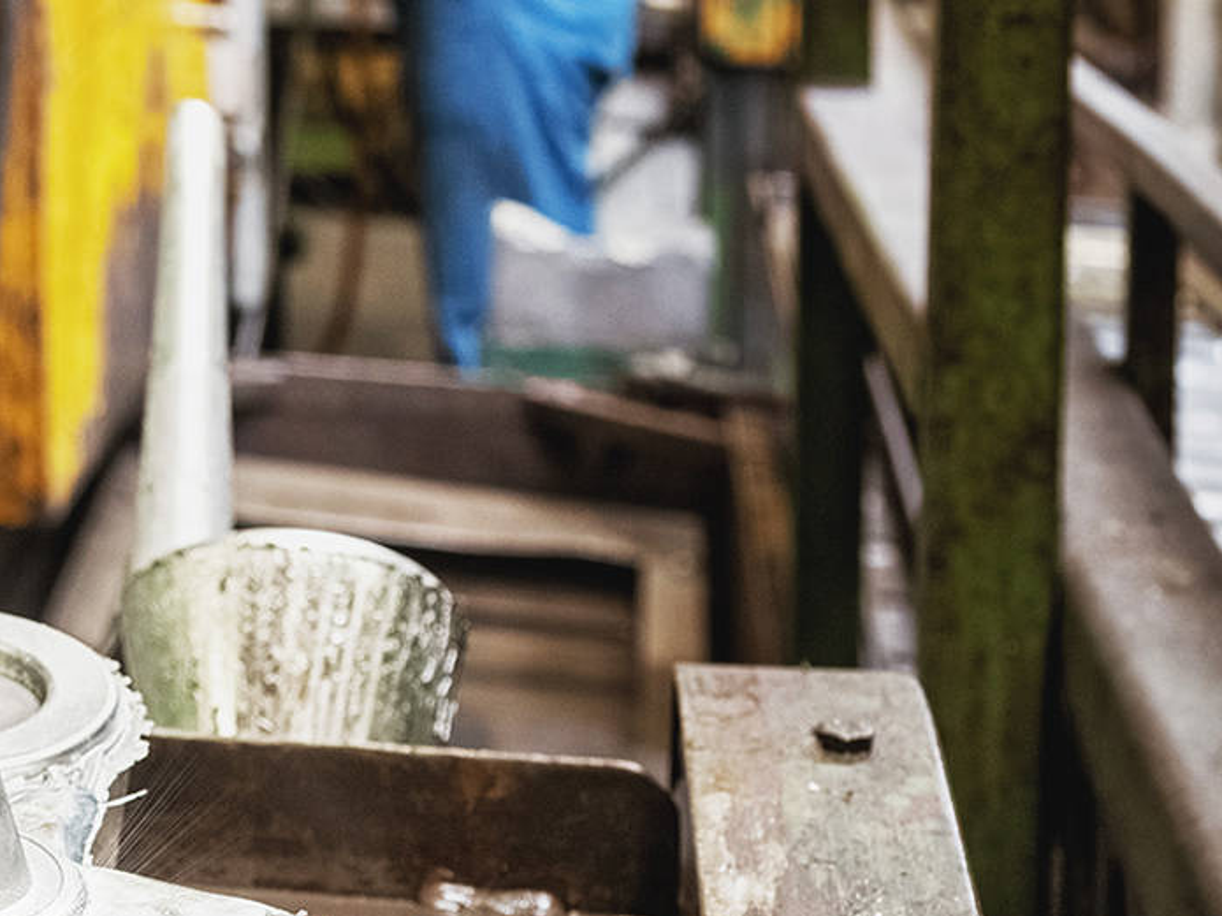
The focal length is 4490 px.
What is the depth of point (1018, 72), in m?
1.827
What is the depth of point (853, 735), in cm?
149.3
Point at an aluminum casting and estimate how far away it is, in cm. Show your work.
Position in the image: (264, 581)
Edge pixels: (174, 120), (326, 739)
Size in the image = sqrt((326 - 174)^2 + (739 - 120)^2) = 637 px
True size ≈ 22.3 cm
Distance = focal length * true size / size in the image = 4490 * 22.3 / 637 = 157.2 cm
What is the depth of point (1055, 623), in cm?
195.7
